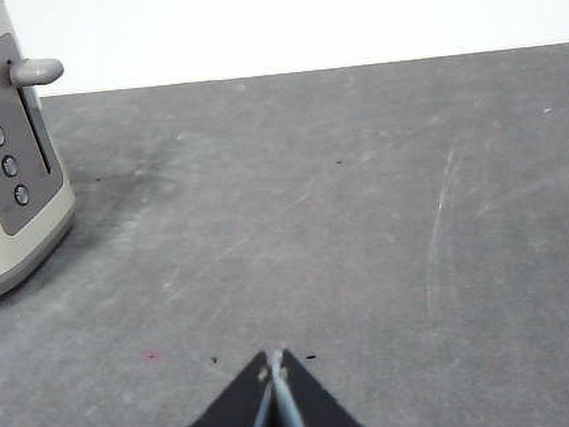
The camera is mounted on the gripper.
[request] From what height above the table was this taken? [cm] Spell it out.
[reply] Twenty-two centimetres.
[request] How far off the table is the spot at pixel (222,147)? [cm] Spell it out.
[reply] Zero centimetres.
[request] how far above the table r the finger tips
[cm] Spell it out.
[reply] Thirteen centimetres.
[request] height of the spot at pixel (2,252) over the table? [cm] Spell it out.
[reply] Four centimetres.
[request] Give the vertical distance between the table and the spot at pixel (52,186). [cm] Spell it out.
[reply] Five centimetres.
